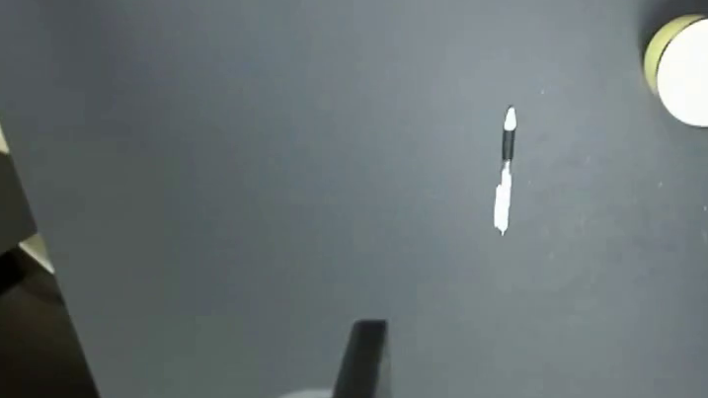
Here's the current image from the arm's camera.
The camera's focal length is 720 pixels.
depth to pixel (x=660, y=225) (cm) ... 74.5
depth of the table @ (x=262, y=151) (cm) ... 79.6
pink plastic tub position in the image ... no pink plastic tub in view
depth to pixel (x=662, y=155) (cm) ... 72.2
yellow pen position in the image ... yellow pen not found
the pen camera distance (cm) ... 75.4
